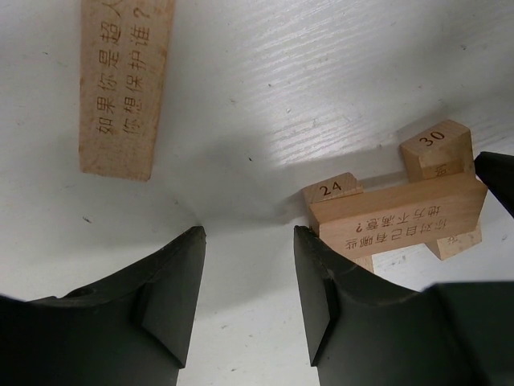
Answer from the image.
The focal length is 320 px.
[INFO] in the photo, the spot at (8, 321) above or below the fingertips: below
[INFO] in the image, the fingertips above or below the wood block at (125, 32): below
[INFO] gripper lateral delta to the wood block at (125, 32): left: 3.3cm
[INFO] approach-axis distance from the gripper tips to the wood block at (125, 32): 1.3cm
